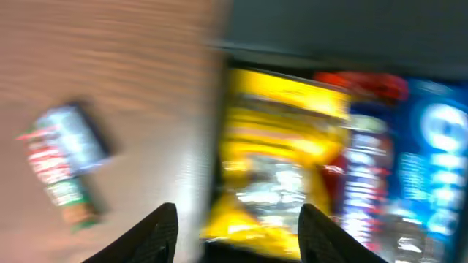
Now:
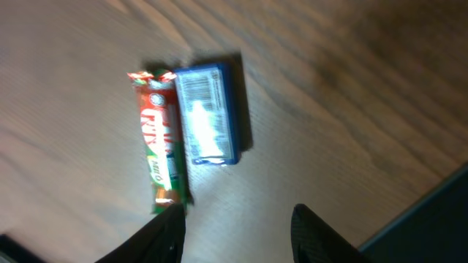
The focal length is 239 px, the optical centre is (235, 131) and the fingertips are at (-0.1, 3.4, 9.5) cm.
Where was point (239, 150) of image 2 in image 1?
[108, 152]
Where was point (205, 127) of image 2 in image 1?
[74, 144]
